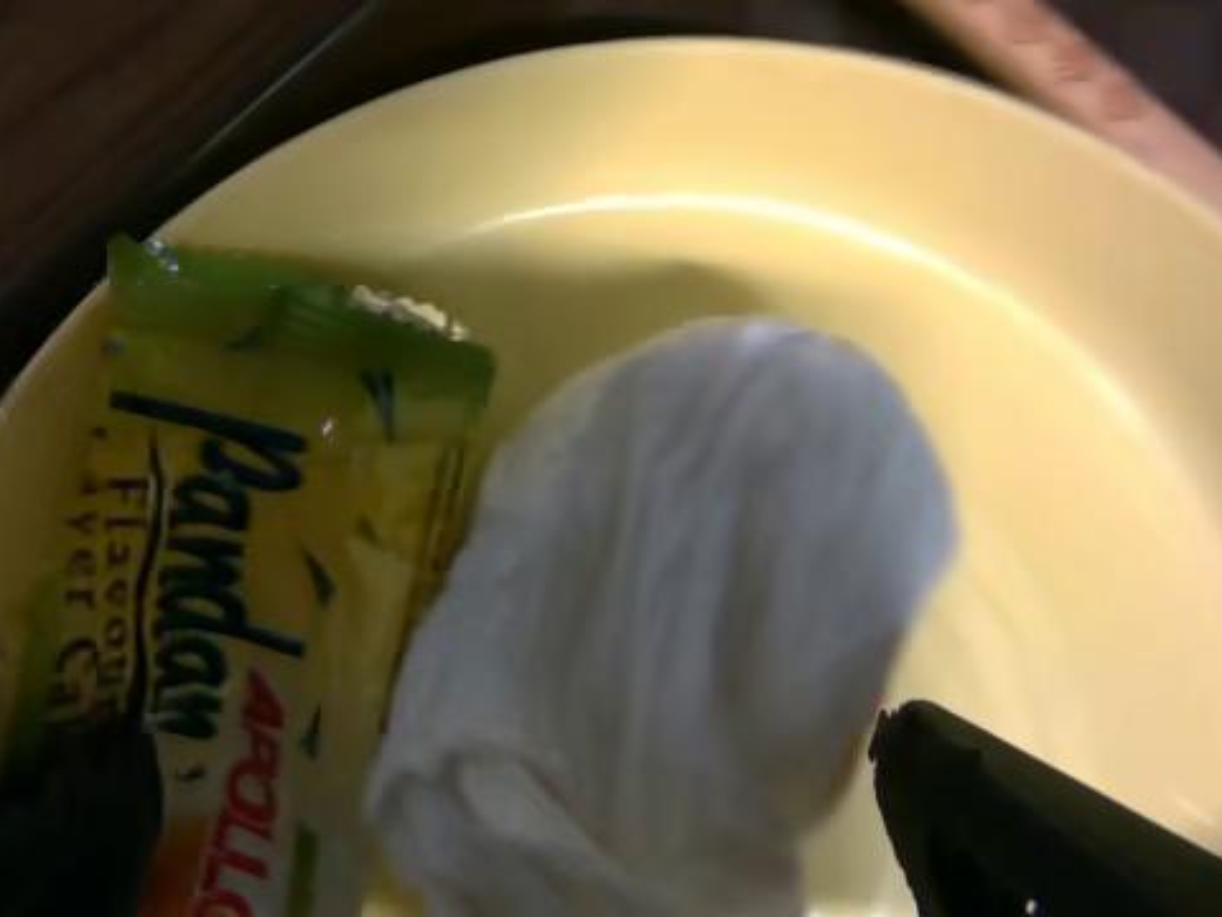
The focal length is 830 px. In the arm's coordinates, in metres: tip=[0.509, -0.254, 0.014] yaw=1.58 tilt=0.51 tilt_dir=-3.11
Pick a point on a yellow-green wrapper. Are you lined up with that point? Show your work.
Yellow-green wrapper: pixel (238, 574)
Going straight down, the gripper lands at: (501, 752)
Gap right in the picture ≈ -0.029 m
Gap up in the picture ≈ 0.020 m
Picture right, in the arm's axes = (cos(yaw), sin(yaw)) = (cos(1.58), sin(1.58)) = (-0.009, 1.000)
Picture up, in the arm's axes = (-sin(yaw), cos(yaw)) = (-1.000, -0.009)
Move = gap right × picture right + gap up × picture up = -0.029 × (-0.009, 1.000) + 0.020 × (-1.000, -0.009) = (-0.020, -0.029) m
New position = tip + move = (0.509, -0.254) + (-0.020, -0.029) = (0.489, -0.283) m
Length of the move = √((-0.020)² + (-0.029)²) = 0.035 m
Lined up (within 0.02 m)? 0.035 ≥ 0.02, so no
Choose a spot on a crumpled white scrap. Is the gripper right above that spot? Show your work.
Crumpled white scrap: pixel (696, 599)
Going straight down, the gripper lands at: (501, 752)
Gap right in the picture ≈ 0.021 m
Gap up in the picture ≈ 0.018 m
Picture right, in the arm's axes = (cos(yaw), sin(yaw)) = (cos(1.58), sin(1.58)) = (-0.009, 1.000)
Picture up, in the arm's axes = (-sin(yaw), cos(yaw)) = (-1.000, -0.009)
Move = gap right × picture right + gap up × picture up = 0.021 × (-0.009, 1.000) + 0.018 × (-1.000, -0.009) = (-0.018, 0.021) m
New position = tip + move = (0.509, -0.254) + (-0.018, 0.021) = (0.491, -0.233) m
Length of the move = √((-0.018)² + 0.021²) = 0.028 m
Lined up (within 0.02 m)? 0.028 ≥ 0.02, so no
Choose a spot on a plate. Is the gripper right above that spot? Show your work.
Plate: pixel (1116, 434)
Going straight down, the gripper lands at: (501, 752)
Gap right in the picture ≈ 0.074 m
Gap up in the picture ≈ 0.037 m
Picture right, in the arm's axes = (cos(yaw), sin(yaw)) = (cos(1.58), sin(1.58)) = (-0.009, 1.000)
Picture up, in the arm's axes = (-sin(yaw), cos(yaw)) = (-1.000, -0.009)
Move = gap right × picture right + gap up × picture up = 0.074 × (-0.009, 1.000) + 0.037 × (-1.000, -0.009) = (-0.038, 0.074) m
New position = tip + move = (0.509, -0.254) + (-0.038, 0.074) = (0.471, -0.180) m
Length of the move = √((-0.038)² + 0.074²) = 0.083 m
Lined up (within 0.02 m)? 0.083 ≥ 0.02, so no
